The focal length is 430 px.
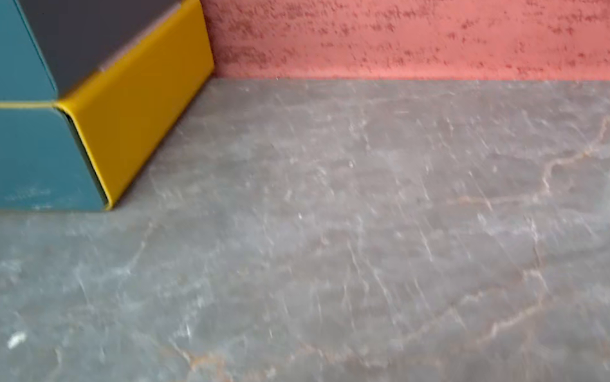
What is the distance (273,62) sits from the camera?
1.623 feet

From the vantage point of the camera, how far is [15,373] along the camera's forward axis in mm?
249

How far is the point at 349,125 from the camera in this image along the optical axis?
1.254ft

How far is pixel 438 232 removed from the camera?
0.898ft

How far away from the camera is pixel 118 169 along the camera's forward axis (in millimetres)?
334

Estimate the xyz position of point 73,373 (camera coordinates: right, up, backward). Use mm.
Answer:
(-102, -79, -244)

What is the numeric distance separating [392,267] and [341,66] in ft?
0.931

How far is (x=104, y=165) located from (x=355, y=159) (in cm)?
16.5

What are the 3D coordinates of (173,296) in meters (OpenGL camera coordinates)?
(-0.067, -0.053, -0.269)

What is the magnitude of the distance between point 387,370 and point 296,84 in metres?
0.302

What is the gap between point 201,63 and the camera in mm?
446

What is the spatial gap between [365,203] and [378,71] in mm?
225

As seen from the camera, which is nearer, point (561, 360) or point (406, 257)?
point (561, 360)

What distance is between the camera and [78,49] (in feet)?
0.969

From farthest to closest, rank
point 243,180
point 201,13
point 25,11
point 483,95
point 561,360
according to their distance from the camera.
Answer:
point 201,13, point 483,95, point 243,180, point 25,11, point 561,360

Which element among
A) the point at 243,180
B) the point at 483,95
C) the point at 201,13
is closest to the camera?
the point at 243,180

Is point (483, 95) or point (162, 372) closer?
point (162, 372)

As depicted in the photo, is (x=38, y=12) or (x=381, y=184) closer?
(x=38, y=12)

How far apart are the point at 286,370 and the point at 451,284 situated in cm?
9.8

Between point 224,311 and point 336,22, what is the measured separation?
311mm

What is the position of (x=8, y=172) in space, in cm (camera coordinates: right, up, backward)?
(-17.1, 1.2, -31.8)

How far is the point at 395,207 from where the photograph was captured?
29.8 cm

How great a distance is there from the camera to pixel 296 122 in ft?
1.298
